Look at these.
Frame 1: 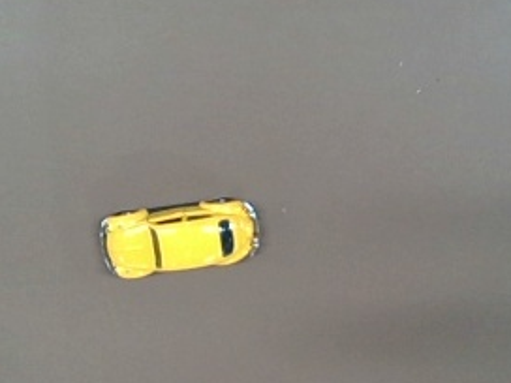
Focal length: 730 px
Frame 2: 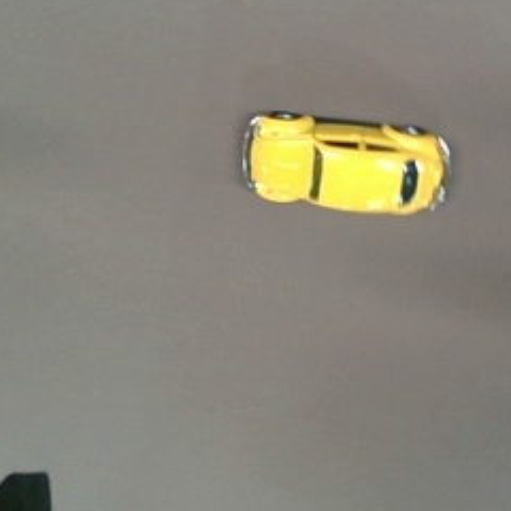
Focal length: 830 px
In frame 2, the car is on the right.
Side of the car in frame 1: left.
